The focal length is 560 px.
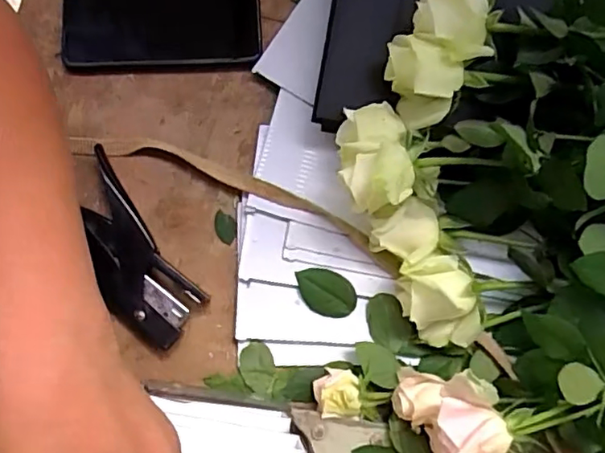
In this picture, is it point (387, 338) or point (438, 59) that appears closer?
point (438, 59)

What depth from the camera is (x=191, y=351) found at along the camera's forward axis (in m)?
0.42

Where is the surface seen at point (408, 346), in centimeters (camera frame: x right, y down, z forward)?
(7.4, 8.5, 42.4)

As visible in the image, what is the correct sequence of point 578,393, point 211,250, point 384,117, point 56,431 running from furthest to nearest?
point 211,250 > point 384,117 > point 578,393 > point 56,431

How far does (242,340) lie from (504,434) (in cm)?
17.5

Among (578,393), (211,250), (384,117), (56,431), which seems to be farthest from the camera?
(211,250)

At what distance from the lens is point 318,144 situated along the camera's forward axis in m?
0.43

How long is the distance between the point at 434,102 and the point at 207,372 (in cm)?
24.9

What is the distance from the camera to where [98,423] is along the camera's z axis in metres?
0.23

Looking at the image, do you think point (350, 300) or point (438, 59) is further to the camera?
point (350, 300)

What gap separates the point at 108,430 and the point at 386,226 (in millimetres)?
229

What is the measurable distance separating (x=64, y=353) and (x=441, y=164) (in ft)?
0.84

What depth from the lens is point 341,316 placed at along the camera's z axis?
425 mm

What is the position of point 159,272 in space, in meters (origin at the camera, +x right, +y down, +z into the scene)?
(-0.105, 0.034, 0.406)

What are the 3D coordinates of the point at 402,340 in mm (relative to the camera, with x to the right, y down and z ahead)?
(70, 80, 423)

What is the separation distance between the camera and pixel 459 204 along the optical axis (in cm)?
39.5

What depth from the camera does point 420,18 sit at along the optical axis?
1.241ft

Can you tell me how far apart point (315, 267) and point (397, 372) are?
0.09m

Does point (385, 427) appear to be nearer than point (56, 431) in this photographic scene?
No

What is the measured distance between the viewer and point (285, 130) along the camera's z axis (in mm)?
436

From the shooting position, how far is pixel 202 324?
420 millimetres

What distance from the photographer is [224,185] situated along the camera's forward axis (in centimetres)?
43.0
